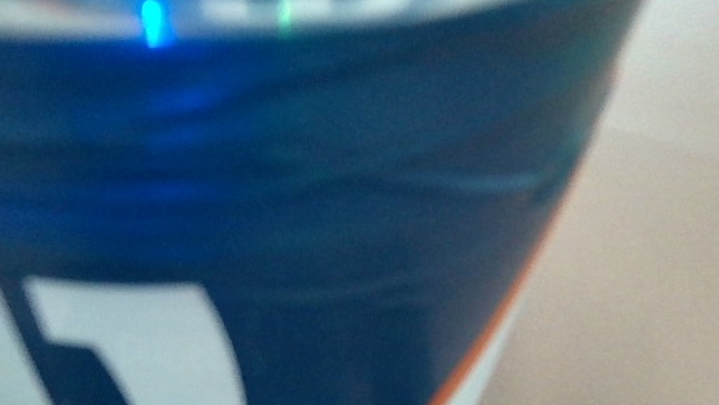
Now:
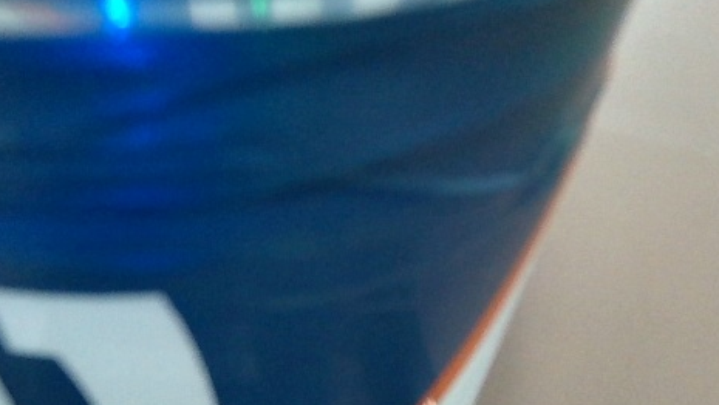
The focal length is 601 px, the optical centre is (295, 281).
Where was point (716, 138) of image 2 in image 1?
out of view
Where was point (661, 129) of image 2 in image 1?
[685, 133]
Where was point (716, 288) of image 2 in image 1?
out of view
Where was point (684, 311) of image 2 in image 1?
[708, 311]
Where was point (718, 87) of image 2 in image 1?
out of view
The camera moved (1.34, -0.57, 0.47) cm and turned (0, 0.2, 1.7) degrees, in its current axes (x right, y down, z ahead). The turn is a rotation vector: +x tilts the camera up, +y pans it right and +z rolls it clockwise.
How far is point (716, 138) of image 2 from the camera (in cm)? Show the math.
Same point in image 1: out of view, so can't triangulate
Depth by eye ≈ 37.5 cm
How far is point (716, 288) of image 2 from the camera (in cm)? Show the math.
Same point in image 1: out of view, so can't triangulate
Depth by eye ≈ 29.1 cm
